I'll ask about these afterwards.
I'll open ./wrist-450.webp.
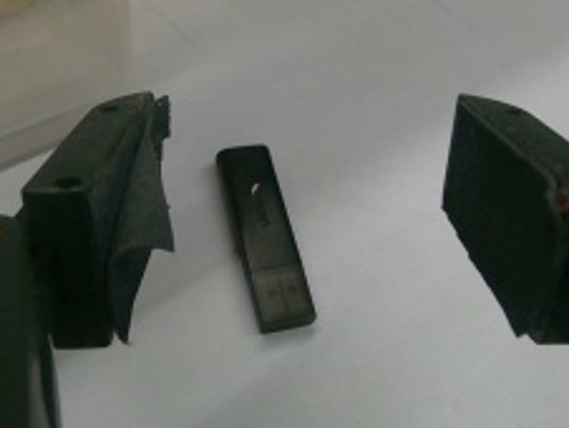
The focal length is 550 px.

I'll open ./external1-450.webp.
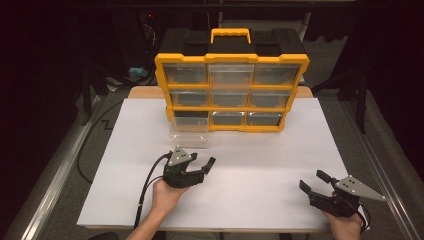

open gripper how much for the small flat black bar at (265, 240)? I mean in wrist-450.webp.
1.7 cm

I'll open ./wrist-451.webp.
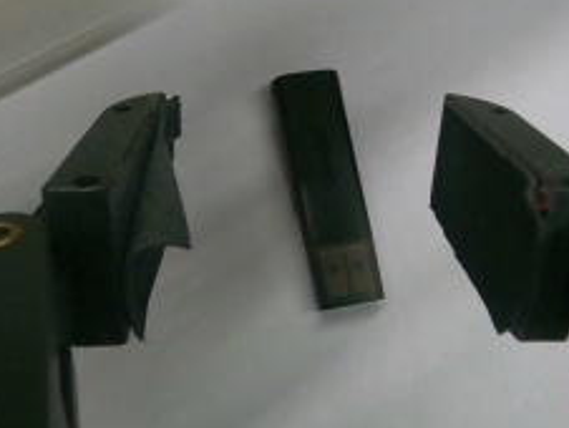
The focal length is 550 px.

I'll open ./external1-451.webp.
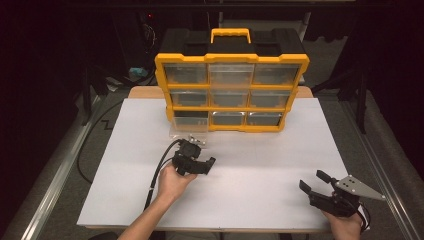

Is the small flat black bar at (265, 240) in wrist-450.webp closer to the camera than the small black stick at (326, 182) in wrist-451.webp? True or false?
false

